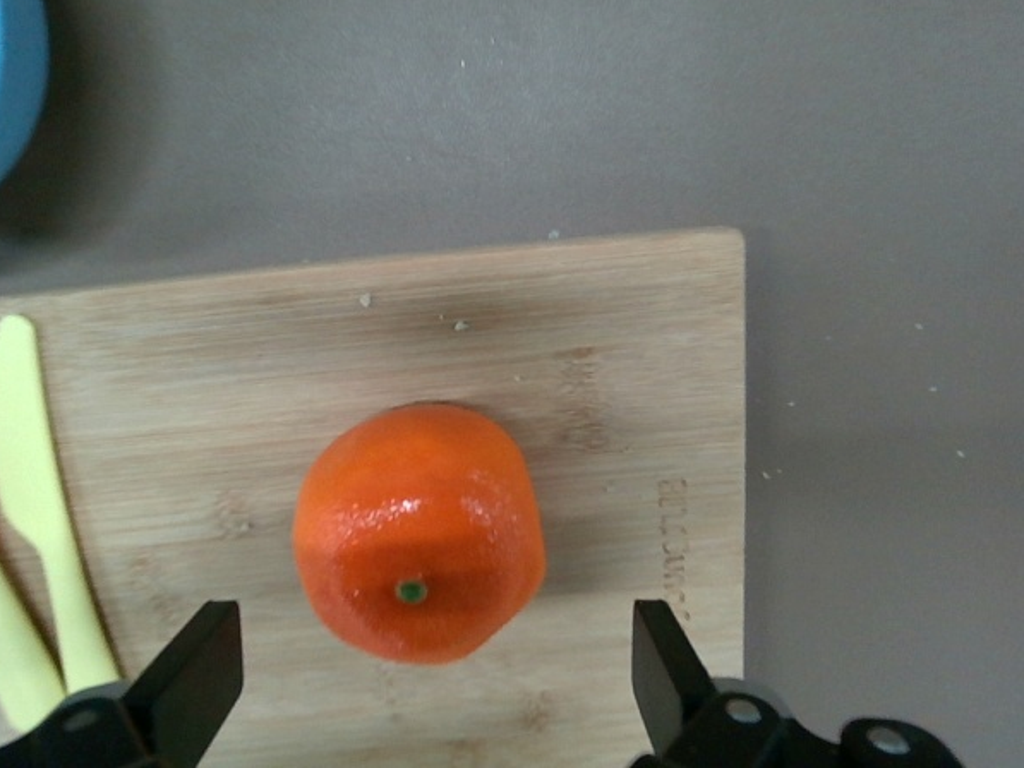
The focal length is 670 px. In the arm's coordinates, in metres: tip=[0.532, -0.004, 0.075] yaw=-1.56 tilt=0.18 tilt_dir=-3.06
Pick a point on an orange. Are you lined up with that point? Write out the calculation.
Orange: at (415, 528)
Going straight down, the gripper lands at: (440, 592)
Error right in the picture ≈ -0.006 m
Error up in the picture ≈ 0.017 m
Picture right, in the arm's axes = (cos(yaw), sin(yaw)) = (cos(-1.56), sin(-1.56)) = (0.011, -1.000)
Picture up, in the arm's axes = (-sin(yaw), cos(yaw)) = (1.000, 0.011)
Move = error right * picture right + error up * picture up = -0.006 * (0.011, -1.000) + 0.017 * (1.000, 0.011) = (0.017, 0.006) m
Goal = tip + move = (0.532, -0.004) + (0.017, 0.006) = (0.549, 0.002) m
Length of the move = sqrt(0.017^2 + 0.006^2) = 0.018 m
Lined up (within 0.02 m)? 0.018 < 0.02, so yes
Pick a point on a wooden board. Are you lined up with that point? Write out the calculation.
Wooden board: at (198, 391)
Going straight down, the gripper lands at: (440, 592)
Error right in the picture ≈ -0.081 m
Error up in the picture ≈ 0.039 m
Picture right, in the arm's axes = (cos(yaw), sin(yaw)) = (cos(-1.56), sin(-1.56)) = (0.011, -1.000)
Picture up, in the arm's axes = (-sin(yaw), cos(yaw)) = (1.000, 0.011)
Move = error right * picture right + error up * picture up = -0.081 * (0.011, -1.000) + 0.039 * (1.000, 0.011) = (0.038, 0.081) m
Goal = tip + move = (0.532, -0.004) + (0.038, 0.081) = (0.570, 0.077) m
Length of the move = sqrt(0.038^2 + 0.081^2) = 0.089 m
Lined up (within 0.02 m)? 0.089 >= 0.02, so no
